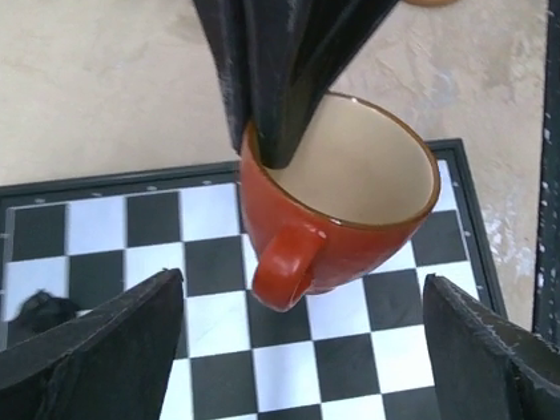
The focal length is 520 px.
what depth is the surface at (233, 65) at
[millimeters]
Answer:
In this image, the depth of the surface at (233, 65) is roughly 152 mm.
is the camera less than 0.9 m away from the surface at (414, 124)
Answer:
Yes
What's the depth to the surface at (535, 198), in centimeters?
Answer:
The surface at (535, 198) lies at roughly 35.8 cm from the camera.
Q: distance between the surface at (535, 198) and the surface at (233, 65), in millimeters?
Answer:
As the crow flies, the surface at (535, 198) to the surface at (233, 65) is 287 mm.
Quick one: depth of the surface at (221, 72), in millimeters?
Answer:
From the viewpoint of this photo, the surface at (221, 72) is 157 mm away.
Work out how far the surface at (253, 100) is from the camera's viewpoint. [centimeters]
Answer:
In this image, the depth of the surface at (253, 100) is roughly 16.1 cm.
